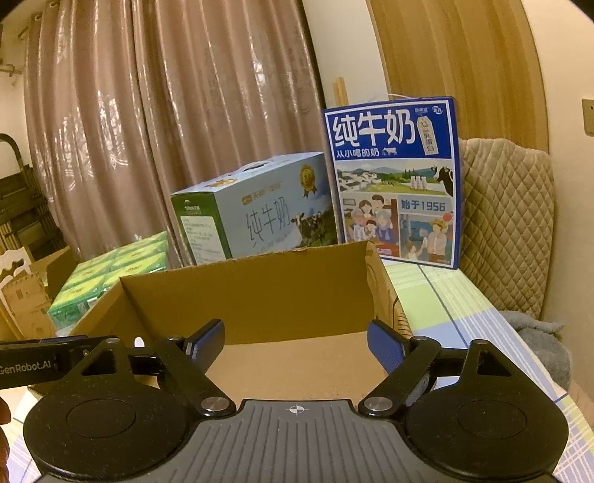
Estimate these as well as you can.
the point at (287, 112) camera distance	119 cm.
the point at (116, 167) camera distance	122 cm.
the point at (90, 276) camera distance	45 cm.
